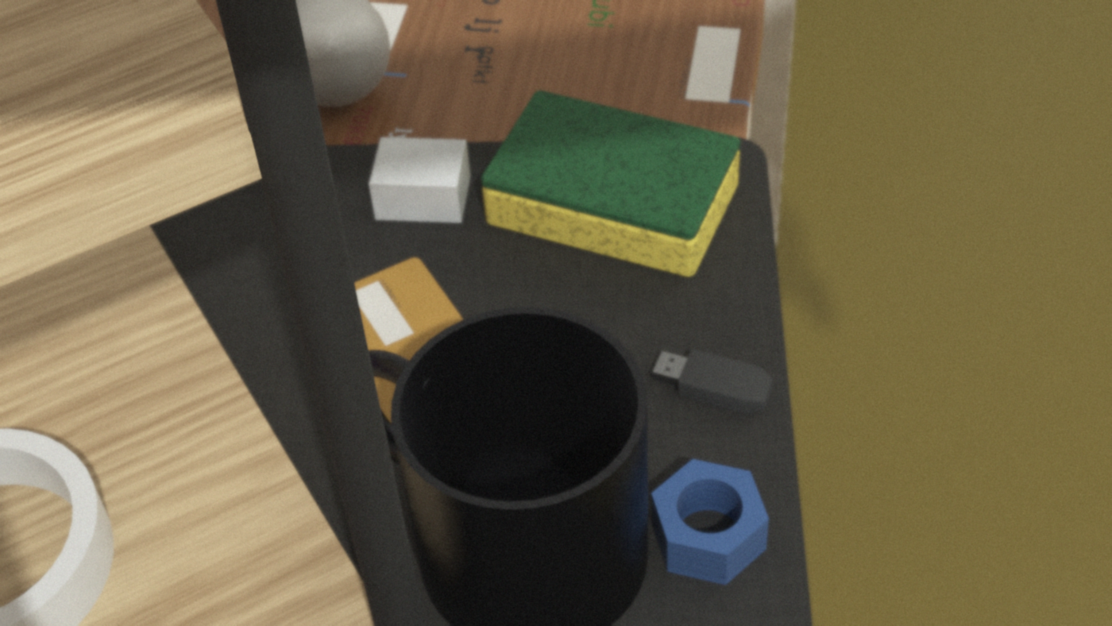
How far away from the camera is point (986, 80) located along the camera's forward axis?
189.5 centimetres

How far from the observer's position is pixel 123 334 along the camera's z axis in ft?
2.216

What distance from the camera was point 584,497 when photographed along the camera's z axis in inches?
20.44

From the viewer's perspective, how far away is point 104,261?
27.73 inches

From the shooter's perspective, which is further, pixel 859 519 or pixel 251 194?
pixel 859 519

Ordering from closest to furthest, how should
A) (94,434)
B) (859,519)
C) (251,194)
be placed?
(94,434) < (251,194) < (859,519)

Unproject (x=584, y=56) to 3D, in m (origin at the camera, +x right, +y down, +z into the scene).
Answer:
(0.014, -0.128, 0.805)

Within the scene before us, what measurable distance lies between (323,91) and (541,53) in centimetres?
11.6

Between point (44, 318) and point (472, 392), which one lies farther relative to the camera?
point (44, 318)

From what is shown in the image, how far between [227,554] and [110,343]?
124 millimetres

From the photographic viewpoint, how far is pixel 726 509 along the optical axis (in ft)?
2.019

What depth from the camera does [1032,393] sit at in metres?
1.584

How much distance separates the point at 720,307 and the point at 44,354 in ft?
0.933

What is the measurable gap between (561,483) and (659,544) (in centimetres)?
4.7

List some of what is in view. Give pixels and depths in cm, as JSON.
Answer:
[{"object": "block", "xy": [420, 179], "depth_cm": 71.5}, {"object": "ball", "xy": [344, 48], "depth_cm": 74.8}]

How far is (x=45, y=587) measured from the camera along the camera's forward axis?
0.565 m

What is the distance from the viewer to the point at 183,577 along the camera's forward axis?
59.4 cm

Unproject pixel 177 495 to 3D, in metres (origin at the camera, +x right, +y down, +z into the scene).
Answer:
(-0.146, 0.070, 0.619)
